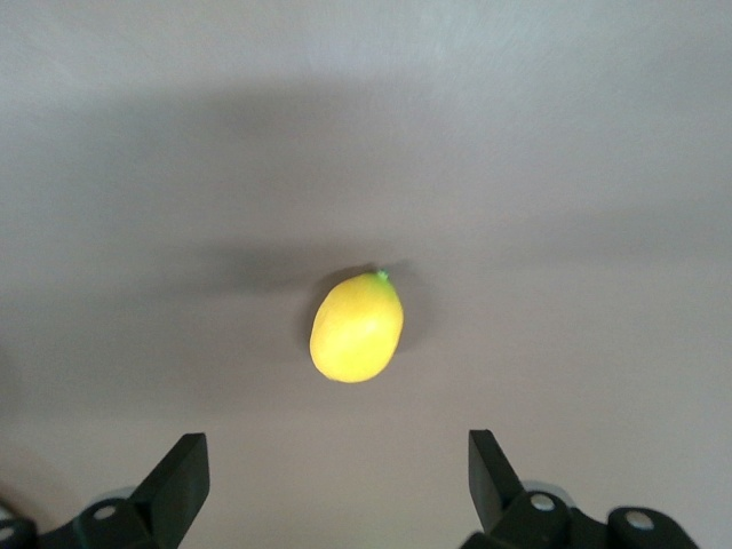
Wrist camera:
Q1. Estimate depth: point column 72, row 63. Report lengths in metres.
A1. 0.287 metres

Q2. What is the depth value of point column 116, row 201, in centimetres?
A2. 32.6 centimetres

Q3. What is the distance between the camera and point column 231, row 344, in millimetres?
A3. 377 millimetres

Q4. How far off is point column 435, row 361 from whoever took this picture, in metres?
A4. 0.383 metres

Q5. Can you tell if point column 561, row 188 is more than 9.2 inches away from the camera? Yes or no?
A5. Yes

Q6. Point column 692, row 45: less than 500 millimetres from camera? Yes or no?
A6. Yes

